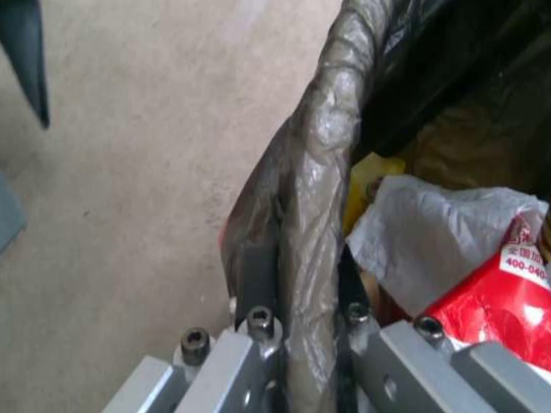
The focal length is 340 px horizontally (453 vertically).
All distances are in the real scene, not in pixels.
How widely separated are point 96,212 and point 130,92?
0.149 metres

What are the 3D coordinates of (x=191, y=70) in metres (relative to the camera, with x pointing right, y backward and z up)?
(-0.140, -0.553, 0.168)

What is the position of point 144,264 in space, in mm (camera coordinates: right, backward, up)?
(-171, -428, -57)

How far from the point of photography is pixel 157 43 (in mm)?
563

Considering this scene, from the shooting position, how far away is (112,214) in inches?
17.79

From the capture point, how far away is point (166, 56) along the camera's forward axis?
0.552 m

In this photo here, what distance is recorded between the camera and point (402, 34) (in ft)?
0.541

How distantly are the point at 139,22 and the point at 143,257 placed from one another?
33.2 centimetres

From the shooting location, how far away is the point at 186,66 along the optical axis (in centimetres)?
55.5

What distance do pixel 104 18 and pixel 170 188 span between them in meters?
0.280

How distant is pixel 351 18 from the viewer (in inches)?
5.37

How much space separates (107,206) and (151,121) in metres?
0.113

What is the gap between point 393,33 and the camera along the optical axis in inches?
6.40

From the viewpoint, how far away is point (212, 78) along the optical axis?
0.559 metres

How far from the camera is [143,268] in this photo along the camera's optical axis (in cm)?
42.6

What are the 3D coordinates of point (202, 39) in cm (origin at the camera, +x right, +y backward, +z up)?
(-13.1, -59.7, 22.3)

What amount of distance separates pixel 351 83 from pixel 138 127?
42.8cm
